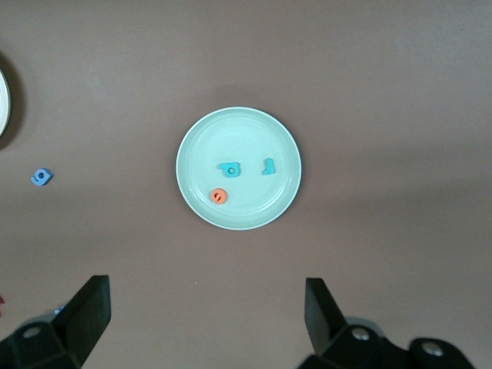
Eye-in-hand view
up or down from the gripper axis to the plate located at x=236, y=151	up
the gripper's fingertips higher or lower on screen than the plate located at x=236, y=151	lower
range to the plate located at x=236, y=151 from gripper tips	388 mm
